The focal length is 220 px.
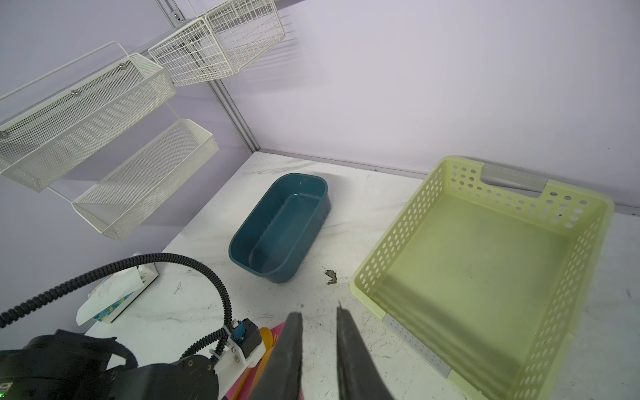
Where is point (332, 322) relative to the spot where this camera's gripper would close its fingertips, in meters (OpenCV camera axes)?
(0.029, 0.155, 0.286)

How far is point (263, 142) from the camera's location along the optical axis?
0.866 m

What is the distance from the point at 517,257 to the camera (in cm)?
34.4

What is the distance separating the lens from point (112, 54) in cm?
54.0

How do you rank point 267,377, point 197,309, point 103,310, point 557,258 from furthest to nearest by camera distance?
point 103,310
point 197,309
point 557,258
point 267,377

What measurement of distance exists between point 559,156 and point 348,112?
38.1 cm

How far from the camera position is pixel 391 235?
367 mm

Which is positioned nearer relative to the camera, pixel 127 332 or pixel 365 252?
pixel 365 252

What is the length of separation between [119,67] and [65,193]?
0.305 m

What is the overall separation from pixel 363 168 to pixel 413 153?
0.446 ft

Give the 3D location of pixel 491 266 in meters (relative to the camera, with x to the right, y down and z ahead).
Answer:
(0.272, 0.106, 0.348)

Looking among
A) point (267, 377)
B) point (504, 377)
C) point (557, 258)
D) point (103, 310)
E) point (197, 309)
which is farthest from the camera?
point (103, 310)

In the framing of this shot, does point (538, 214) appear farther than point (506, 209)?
No

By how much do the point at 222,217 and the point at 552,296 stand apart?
707 mm

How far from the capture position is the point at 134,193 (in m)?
0.604

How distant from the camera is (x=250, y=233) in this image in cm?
53.1

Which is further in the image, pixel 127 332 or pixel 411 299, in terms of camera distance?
pixel 127 332

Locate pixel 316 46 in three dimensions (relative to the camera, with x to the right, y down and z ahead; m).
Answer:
(0.000, -0.283, 0.464)

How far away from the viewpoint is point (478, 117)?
15.17 inches

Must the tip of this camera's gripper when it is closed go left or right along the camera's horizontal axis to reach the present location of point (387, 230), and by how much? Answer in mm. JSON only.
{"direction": "right", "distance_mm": 116}

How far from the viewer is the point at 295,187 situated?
0.595 meters

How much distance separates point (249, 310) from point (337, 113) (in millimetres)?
456

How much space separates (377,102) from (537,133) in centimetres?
26.7

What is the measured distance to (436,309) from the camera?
339 mm

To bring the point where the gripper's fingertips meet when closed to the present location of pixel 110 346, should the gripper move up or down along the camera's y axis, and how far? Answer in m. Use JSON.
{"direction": "down", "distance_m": 0.079}

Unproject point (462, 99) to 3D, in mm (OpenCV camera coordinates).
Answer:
(249, -149, 381)

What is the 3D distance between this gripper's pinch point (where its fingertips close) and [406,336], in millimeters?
230
